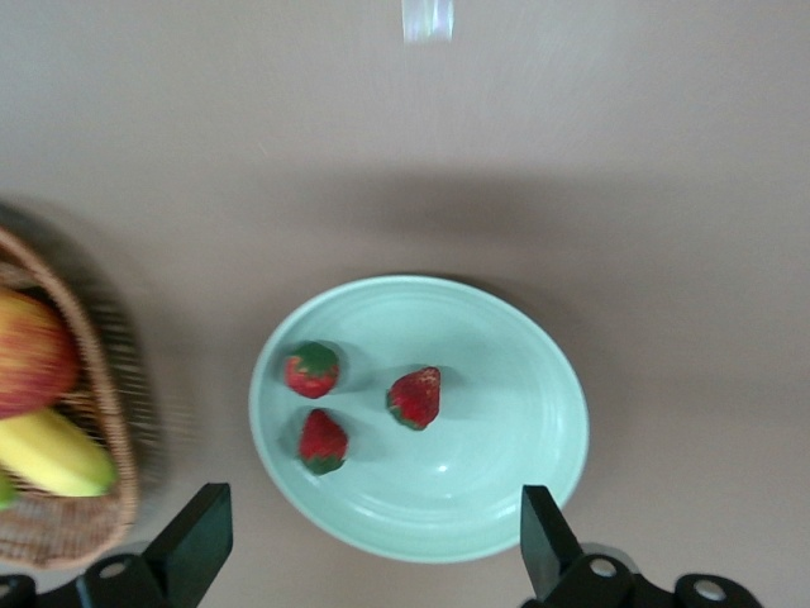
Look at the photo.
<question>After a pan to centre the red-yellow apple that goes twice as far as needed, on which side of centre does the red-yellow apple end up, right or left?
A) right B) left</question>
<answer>A) right</answer>
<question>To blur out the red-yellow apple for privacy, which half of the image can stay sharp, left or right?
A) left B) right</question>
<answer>B) right</answer>
